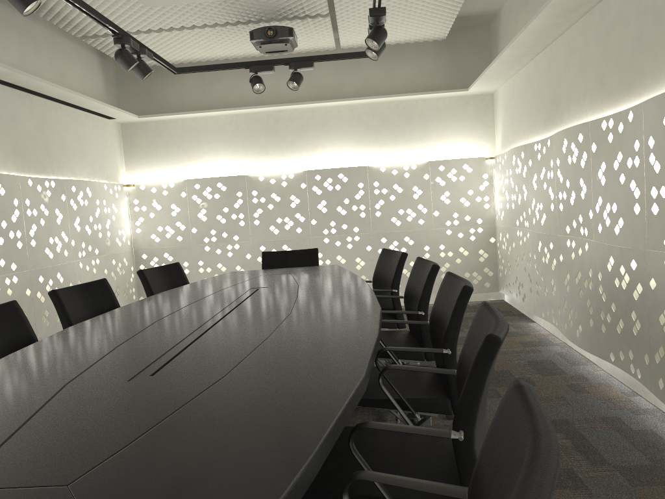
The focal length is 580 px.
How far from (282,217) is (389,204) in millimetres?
1051

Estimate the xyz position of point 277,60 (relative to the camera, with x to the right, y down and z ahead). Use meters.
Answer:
(-0.38, -1.32, 4.04)

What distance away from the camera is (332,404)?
3.82ft

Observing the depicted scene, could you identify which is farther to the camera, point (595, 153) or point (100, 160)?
point (100, 160)

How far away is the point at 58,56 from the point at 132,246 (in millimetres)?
1883

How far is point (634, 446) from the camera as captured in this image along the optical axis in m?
2.33

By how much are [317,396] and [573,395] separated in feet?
7.17

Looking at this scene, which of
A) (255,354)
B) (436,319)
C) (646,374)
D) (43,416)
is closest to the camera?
(43,416)

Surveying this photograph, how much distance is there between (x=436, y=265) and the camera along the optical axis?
2618 millimetres

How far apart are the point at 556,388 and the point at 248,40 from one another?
3637 mm

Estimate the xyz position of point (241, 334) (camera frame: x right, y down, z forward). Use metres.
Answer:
(-0.30, 0.28, 1.88)

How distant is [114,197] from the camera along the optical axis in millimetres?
5432

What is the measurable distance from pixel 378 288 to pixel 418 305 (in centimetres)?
103

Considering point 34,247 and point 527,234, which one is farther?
point 527,234

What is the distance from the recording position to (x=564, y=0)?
117 inches

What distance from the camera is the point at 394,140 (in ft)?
18.6

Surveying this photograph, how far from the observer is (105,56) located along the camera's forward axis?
5.55 meters

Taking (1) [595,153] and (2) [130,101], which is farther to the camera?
(2) [130,101]

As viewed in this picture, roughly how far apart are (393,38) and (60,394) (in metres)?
4.52

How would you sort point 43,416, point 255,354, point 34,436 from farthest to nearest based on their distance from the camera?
1. point 255,354
2. point 43,416
3. point 34,436

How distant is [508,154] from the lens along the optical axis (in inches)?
192

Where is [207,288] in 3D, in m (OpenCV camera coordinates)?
(-0.68, 0.21, 3.13)

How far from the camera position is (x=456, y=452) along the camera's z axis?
4.17ft
